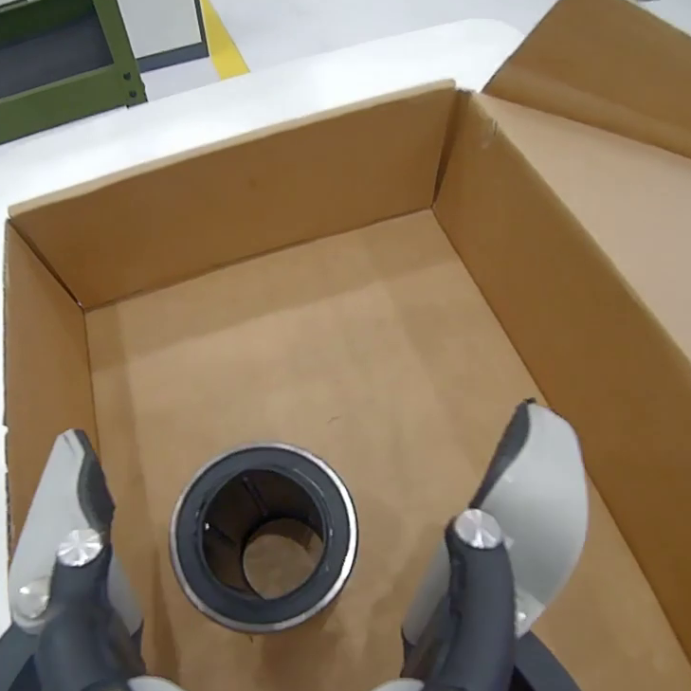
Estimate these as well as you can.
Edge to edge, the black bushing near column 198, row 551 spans 4.9 cm.
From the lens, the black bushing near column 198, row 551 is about 11.8 cm away.
